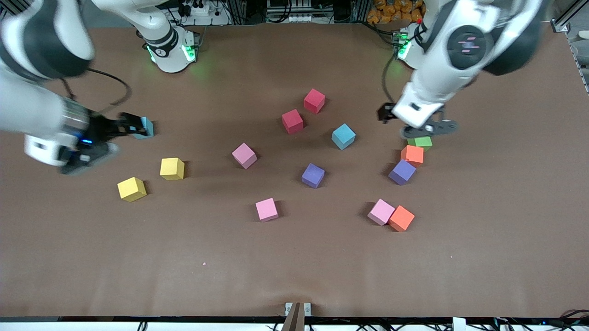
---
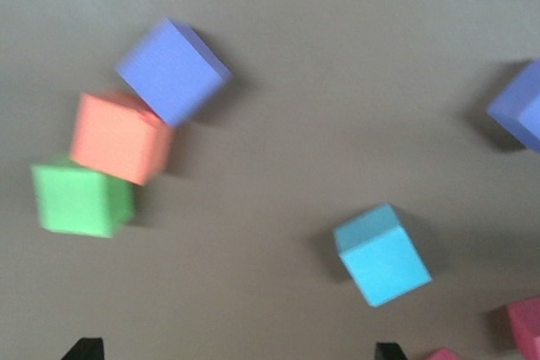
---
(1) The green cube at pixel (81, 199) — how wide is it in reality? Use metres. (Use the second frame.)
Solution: 0.089 metres
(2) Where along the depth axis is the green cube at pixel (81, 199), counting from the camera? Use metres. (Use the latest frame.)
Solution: 0.403 metres
